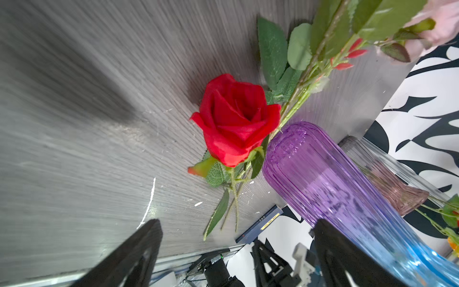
How far apart are the fingertips and the vase at <309, 170> (cm)? No need to be exact. Answer: 14
